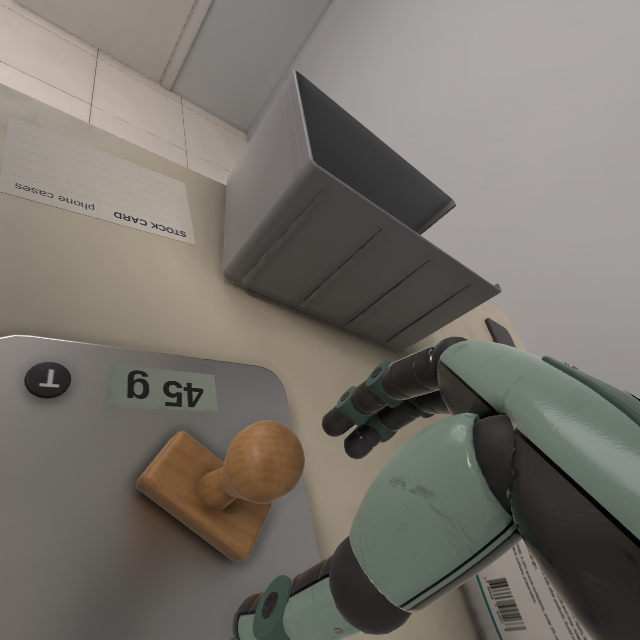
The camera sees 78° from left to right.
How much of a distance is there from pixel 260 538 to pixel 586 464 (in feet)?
0.62

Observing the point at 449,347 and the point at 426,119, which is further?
the point at 426,119

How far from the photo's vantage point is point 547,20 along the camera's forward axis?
3.648ft

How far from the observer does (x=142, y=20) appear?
1.91m

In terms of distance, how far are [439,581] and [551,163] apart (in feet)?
3.97

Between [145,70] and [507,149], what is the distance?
194.1 cm

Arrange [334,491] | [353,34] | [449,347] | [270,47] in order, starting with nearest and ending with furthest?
[449,347]
[334,491]
[353,34]
[270,47]

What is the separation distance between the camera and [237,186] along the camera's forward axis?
14.23 inches

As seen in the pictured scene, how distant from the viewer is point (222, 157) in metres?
2.17

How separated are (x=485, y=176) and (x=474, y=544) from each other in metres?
1.28

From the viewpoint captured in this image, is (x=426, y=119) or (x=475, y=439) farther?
(x=426, y=119)

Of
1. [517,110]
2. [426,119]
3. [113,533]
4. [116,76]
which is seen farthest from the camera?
[116,76]

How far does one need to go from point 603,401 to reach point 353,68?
2.06 metres

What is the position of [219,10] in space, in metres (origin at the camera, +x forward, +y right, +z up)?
(1.943, -0.498, 1.535)

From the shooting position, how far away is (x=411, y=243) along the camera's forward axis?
310 mm

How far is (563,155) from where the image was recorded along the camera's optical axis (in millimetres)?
1008

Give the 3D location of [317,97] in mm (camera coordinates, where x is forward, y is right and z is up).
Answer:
(354, -2, 201)

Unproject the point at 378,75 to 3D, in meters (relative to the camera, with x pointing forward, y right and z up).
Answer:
(1.630, 0.243, 1.017)

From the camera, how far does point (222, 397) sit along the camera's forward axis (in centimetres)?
23.8

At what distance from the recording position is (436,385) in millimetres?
124

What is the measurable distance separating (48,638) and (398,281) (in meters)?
0.30

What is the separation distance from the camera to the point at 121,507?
6.81 inches

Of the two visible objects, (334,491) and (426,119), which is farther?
(426,119)
